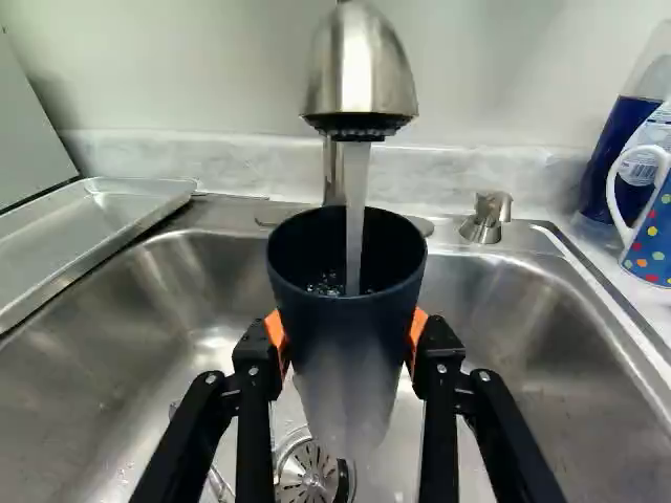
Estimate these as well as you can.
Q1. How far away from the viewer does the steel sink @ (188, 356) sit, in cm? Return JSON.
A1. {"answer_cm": 39.7}

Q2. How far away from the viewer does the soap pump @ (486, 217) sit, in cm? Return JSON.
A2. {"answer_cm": 31.6}

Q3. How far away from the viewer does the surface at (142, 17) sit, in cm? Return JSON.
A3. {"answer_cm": 34.0}

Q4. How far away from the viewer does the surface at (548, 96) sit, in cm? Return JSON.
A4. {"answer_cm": 33.4}

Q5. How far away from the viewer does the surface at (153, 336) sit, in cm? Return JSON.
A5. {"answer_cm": 34.7}

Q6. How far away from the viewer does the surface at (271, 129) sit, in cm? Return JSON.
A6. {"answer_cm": 41.0}

